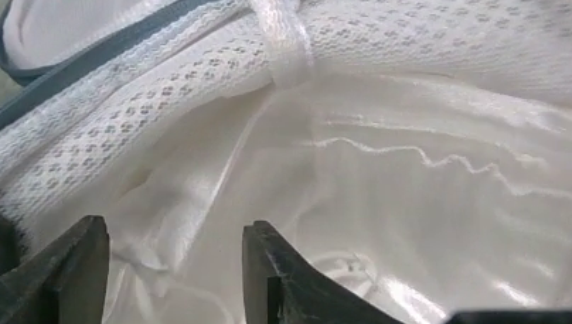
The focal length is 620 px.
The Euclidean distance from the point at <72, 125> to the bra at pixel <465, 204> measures four inches.
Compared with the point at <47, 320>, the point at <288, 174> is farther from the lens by four inches.
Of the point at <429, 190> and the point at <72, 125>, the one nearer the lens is the point at <72, 125>.
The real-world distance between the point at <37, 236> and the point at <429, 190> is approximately four inches.
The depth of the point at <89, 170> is five inches.
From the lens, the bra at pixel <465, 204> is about seven inches away.
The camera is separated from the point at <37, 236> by five inches.
